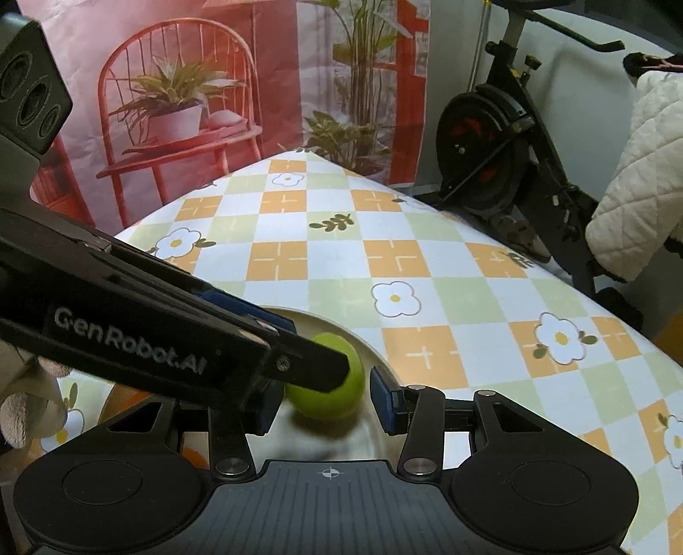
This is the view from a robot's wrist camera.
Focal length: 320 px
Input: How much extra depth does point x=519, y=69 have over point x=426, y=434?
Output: approx. 63.0 centimeters
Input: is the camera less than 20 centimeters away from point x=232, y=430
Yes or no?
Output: yes
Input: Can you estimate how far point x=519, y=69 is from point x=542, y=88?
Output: approx. 29.7 centimeters
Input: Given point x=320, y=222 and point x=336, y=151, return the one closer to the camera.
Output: point x=320, y=222
